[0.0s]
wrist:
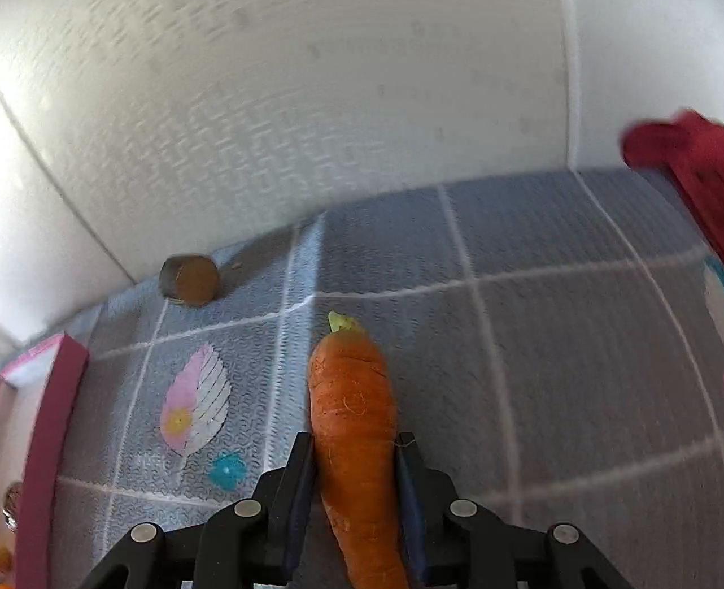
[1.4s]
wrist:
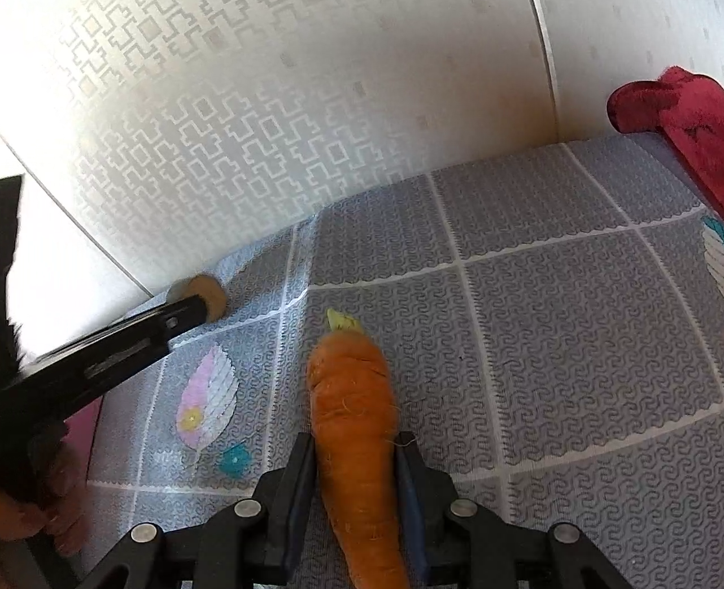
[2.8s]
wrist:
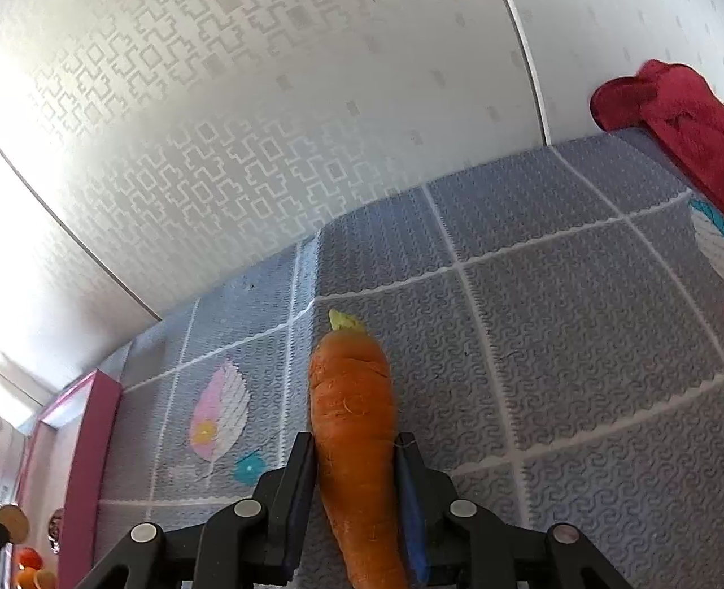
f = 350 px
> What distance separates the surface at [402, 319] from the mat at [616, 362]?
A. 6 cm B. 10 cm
B.
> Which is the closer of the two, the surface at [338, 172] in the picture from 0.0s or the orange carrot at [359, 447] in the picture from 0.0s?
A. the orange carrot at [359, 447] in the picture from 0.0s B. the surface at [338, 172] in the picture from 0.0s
A.
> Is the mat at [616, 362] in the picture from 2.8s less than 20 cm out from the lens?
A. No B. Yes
B.
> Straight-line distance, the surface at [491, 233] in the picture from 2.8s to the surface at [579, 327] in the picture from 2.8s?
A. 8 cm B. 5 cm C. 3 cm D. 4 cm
A.
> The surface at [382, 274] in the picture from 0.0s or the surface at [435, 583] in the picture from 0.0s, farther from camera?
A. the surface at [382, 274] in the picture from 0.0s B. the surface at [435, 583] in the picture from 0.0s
A.
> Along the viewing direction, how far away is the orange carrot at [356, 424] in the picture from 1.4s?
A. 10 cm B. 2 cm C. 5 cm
A.
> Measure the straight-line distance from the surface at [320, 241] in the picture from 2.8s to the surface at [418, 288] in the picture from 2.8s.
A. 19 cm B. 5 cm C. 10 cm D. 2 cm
C.
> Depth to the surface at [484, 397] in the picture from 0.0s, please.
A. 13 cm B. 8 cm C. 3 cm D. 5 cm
A.
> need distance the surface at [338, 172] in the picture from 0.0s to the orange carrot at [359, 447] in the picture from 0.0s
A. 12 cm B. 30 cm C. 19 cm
C.
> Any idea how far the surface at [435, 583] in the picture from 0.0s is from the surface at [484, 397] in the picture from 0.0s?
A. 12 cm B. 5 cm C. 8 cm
C.
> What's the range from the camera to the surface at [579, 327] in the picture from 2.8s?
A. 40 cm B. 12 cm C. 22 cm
B.
